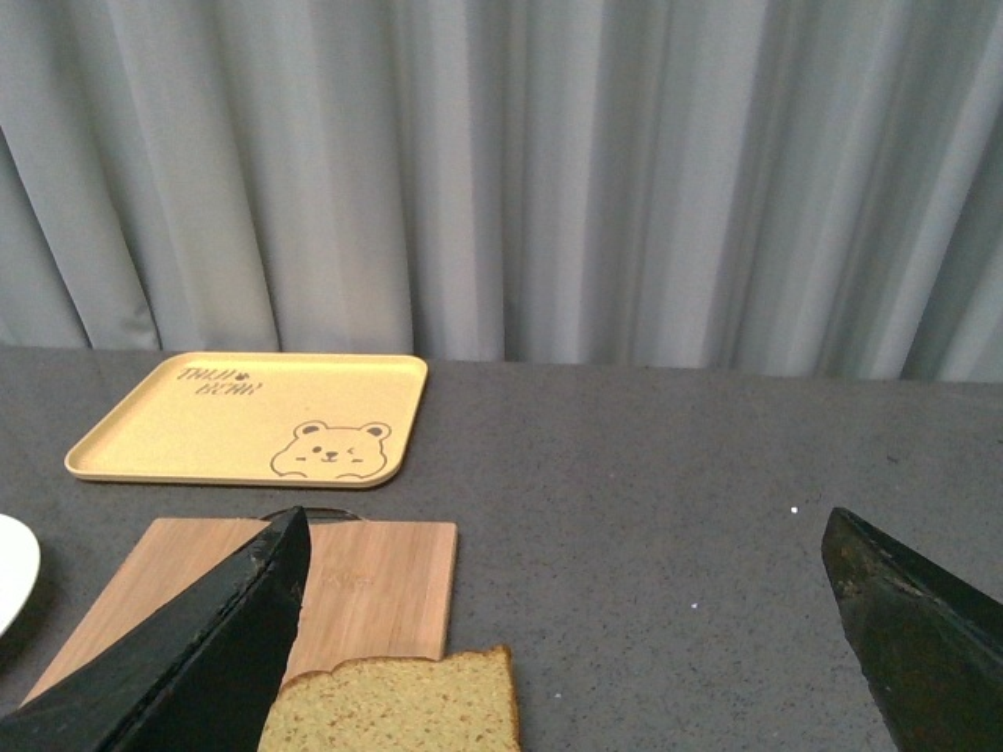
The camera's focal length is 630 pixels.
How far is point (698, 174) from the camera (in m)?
0.629
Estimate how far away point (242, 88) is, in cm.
60.7
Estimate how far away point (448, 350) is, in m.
0.749
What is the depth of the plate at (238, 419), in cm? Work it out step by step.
Real size ≈ 31.1 cm
Edge pixels: (106, 416), (413, 422)
Size in the image = √((413 − 106)² + (422 − 416)²) = 307 px
Distance = focal length × real size / size in the image = 630 × 31.1 / 307 = 63.8 cm
